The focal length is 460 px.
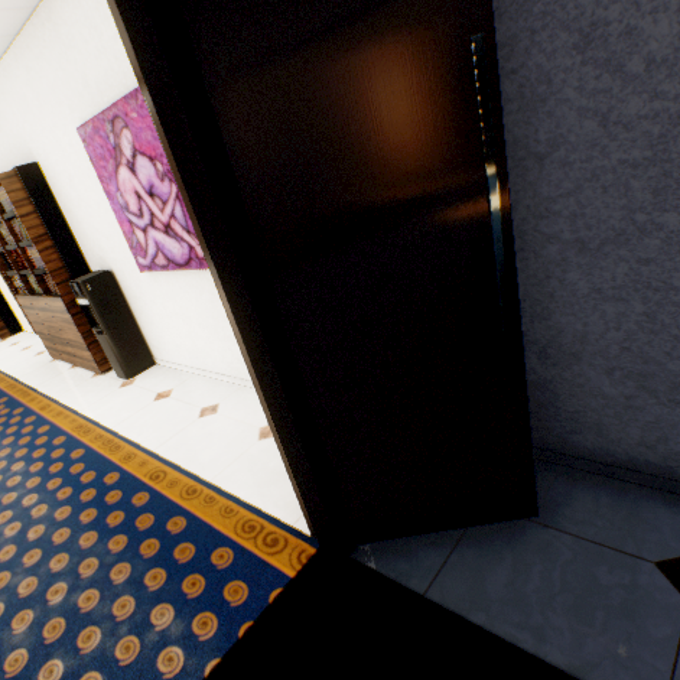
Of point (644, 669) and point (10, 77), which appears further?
point (10, 77)

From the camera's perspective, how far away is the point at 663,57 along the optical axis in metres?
1.45

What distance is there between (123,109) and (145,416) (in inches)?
92.1

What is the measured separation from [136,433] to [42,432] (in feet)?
3.92

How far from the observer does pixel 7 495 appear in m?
3.16

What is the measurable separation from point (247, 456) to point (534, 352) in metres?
1.80

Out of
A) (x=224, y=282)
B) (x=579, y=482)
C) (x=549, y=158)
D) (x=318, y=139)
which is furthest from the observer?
(x=579, y=482)

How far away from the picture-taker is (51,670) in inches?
71.7

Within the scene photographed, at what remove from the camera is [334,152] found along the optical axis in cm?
142

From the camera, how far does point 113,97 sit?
311cm

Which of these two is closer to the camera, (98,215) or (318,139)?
(318,139)

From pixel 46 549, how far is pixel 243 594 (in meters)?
1.43

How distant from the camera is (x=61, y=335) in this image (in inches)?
206

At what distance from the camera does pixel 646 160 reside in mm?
1580

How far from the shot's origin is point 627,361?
1901mm

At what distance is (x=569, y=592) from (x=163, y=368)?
13.3 feet

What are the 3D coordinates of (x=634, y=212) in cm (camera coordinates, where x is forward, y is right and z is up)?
(166, 96, 42)

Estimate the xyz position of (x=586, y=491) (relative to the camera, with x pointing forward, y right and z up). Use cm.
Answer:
(212, 107, -67)

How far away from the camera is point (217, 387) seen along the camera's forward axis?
396cm

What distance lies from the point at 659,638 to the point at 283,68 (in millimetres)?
2089

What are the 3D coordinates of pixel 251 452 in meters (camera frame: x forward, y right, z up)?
(2.96, -0.59, -0.75)

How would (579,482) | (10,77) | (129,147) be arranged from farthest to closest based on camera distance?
(10,77) > (129,147) > (579,482)

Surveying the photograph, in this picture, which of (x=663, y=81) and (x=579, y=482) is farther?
(x=579, y=482)
